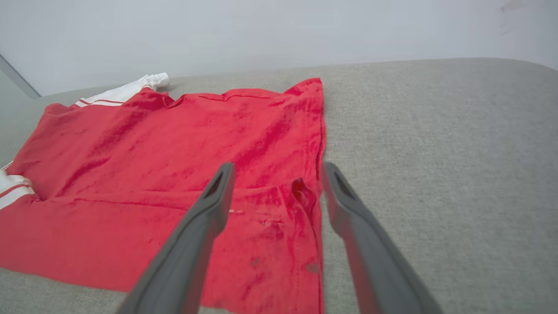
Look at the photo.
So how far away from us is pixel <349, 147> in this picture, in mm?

211 mm.

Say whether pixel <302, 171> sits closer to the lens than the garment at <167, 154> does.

Yes.

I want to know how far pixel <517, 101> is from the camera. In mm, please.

234 mm.

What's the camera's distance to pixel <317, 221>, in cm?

16.2 cm.

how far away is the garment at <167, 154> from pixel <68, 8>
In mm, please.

639 mm.

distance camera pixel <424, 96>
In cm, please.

25.5 cm.

